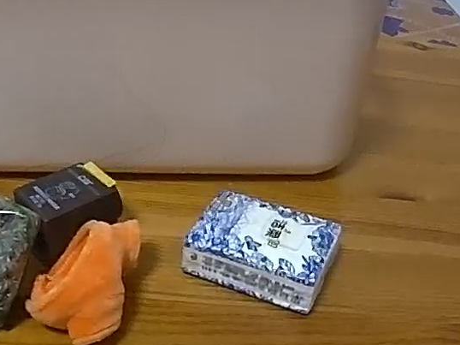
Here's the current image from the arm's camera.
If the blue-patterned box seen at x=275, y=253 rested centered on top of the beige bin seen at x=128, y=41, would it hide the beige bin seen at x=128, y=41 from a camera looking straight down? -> no
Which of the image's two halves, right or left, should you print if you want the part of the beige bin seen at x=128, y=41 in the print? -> left
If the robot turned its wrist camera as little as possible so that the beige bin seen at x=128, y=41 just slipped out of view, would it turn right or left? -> right
